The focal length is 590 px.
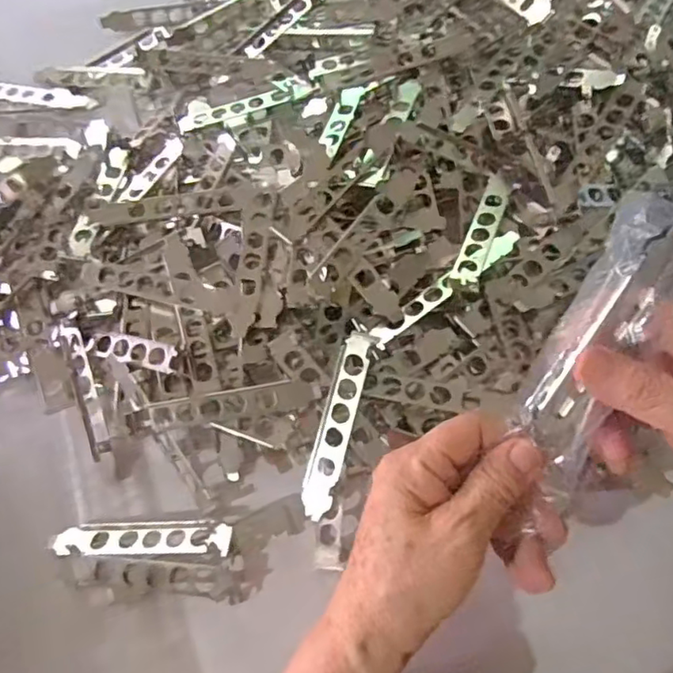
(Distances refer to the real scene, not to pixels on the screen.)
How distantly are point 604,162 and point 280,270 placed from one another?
0.822ft

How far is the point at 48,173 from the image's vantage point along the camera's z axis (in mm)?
454

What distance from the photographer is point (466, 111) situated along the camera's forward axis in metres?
0.45

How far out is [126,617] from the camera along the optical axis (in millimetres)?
354

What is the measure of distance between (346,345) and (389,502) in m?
0.11

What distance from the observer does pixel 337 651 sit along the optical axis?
0.27 m

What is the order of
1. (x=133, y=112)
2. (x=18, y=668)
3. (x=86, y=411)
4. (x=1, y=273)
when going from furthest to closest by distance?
(x=133, y=112), (x=1, y=273), (x=86, y=411), (x=18, y=668)

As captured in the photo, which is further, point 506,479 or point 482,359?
point 482,359

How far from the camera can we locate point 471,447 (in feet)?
0.98

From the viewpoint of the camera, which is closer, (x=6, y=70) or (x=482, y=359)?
(x=482, y=359)

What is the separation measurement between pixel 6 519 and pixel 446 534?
0.916 feet

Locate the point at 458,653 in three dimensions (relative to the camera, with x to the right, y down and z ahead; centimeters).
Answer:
(7.2, 18.6, 34.6)

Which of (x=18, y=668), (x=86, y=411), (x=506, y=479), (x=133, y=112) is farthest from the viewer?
(x=133, y=112)

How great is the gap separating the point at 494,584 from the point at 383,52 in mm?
395

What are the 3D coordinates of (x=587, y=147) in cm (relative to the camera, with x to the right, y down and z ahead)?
(18.5, -13.9, 43.5)

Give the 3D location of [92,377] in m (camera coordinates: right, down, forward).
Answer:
(-0.167, 0.028, 0.404)

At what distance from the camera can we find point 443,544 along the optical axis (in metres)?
0.27

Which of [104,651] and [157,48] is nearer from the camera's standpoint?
[104,651]

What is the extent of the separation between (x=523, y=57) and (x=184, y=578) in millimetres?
456

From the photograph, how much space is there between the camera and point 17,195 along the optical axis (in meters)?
0.45

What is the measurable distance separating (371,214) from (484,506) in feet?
0.68

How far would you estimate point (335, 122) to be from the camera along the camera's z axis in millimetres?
451

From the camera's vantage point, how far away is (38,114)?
0.52 metres
